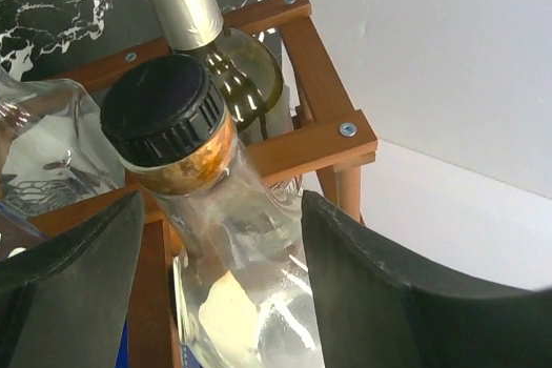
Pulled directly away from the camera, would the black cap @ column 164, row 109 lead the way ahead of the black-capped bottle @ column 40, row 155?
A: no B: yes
A
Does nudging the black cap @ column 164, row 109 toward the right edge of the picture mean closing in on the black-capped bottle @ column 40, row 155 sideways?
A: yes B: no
B
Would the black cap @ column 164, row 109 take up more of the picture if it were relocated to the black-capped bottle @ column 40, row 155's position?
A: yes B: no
B
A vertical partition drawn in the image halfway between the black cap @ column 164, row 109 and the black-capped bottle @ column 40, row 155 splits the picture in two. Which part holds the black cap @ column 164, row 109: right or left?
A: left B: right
B
